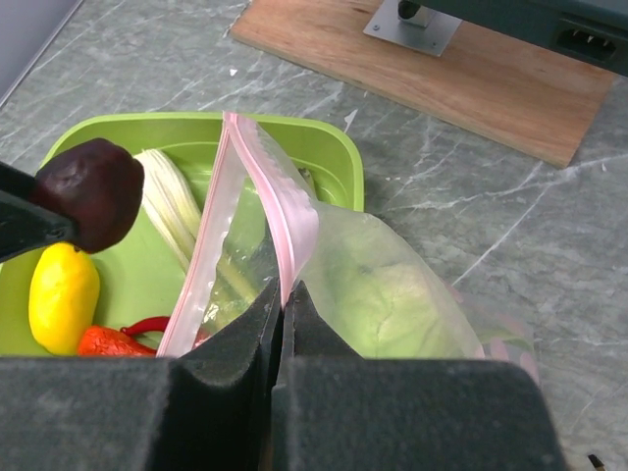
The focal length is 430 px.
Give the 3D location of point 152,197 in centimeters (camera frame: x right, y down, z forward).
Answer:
(-17.4, -4.1, 45.3)

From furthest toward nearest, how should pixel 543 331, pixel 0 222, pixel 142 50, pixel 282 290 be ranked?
1. pixel 142 50
2. pixel 543 331
3. pixel 0 222
4. pixel 282 290

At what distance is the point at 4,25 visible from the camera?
63.6 centimetres

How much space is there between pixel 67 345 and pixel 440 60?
0.501m

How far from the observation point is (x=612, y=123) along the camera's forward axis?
431 millimetres

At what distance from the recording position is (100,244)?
30.3 centimetres

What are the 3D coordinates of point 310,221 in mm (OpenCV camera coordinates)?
(-1, -5, 137)

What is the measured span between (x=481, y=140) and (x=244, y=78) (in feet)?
0.982

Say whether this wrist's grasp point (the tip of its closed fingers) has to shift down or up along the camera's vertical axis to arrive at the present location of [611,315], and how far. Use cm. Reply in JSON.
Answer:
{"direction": "down", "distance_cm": 5.1}

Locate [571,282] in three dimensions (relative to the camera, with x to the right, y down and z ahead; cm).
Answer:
(23.2, 4.2, 38.7)

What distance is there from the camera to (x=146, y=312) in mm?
452

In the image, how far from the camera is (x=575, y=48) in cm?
20.3

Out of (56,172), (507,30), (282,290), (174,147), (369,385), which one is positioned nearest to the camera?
(369,385)

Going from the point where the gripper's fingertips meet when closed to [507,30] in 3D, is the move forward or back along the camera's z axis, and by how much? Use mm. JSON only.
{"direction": "forward", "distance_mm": 69}

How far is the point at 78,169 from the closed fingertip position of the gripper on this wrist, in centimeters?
22.0

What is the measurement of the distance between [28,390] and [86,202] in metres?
0.292

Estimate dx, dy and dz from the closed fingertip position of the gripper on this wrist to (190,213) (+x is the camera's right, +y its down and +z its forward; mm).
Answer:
(-120, -41, 294)

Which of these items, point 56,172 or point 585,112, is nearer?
point 56,172

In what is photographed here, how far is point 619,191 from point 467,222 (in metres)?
0.142

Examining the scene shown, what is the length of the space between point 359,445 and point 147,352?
16.88 inches

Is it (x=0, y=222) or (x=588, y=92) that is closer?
(x=0, y=222)

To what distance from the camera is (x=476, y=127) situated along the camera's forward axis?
0.450 m

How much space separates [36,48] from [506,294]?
79.5 cm

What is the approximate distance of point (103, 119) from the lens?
1.509 feet

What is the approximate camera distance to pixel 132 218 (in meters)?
0.315

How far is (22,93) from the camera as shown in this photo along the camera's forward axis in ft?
2.033
